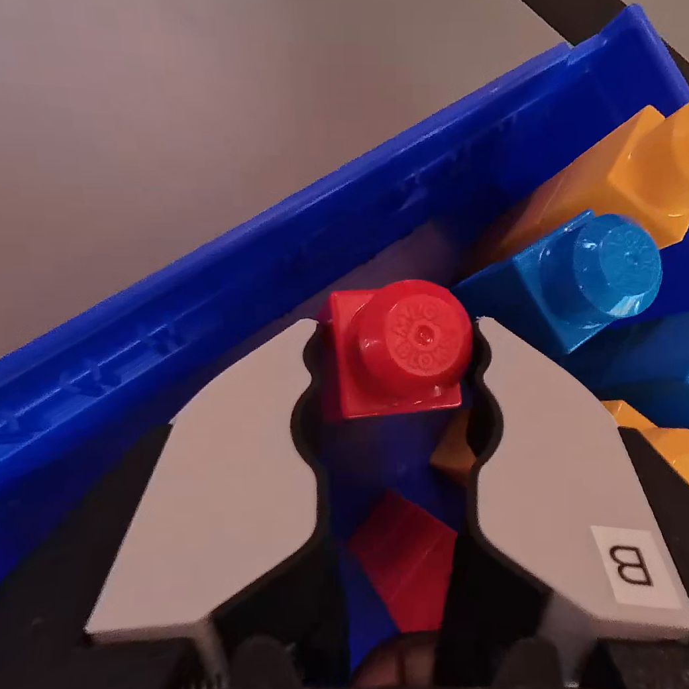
In the real scene, the spot at (644, 464) and the spot at (220, 582) are separated by 2.6 inches, point to point.
The spot at (465, 43) sits 11.0 inches from the camera.
The camera depth at the spot at (644, 464) is 3.1 inches.
Looking at the spot at (423, 219) and the spot at (556, 550), what sits nearer the lens is the spot at (556, 550).
Measured in 3D, the distance from the spot at (556, 550) to the spot at (430, 214) is 7.8 inches.
Of the pair the spot at (612, 45) and the spot at (430, 214), the one farther out is the spot at (430, 214).
The camera is separated from the spot at (220, 582) by 2.7 inches.
The straight-line distance between the spot at (423, 219) and the spot at (612, 45) is 3.9 inches.
